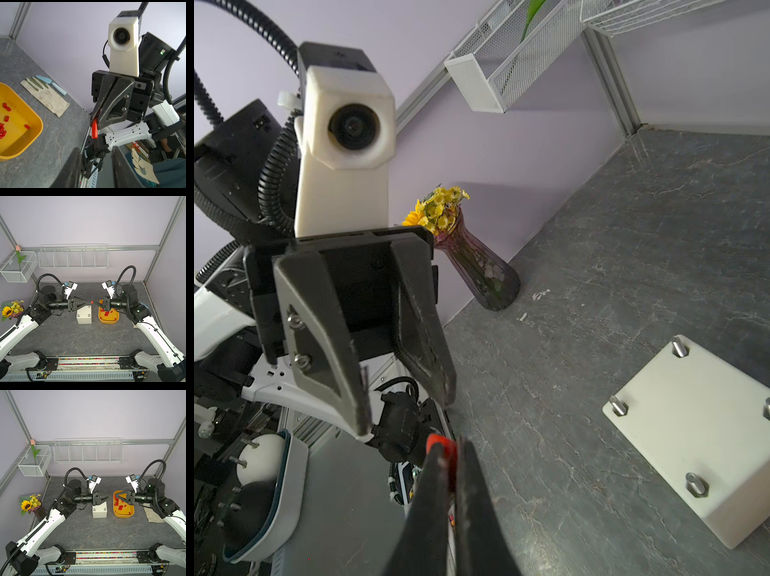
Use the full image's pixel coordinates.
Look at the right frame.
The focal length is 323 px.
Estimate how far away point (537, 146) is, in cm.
73.3
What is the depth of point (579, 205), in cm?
72.8
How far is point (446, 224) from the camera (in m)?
0.584
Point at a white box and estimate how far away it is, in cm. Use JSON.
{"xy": [707, 439], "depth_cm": 26.7}
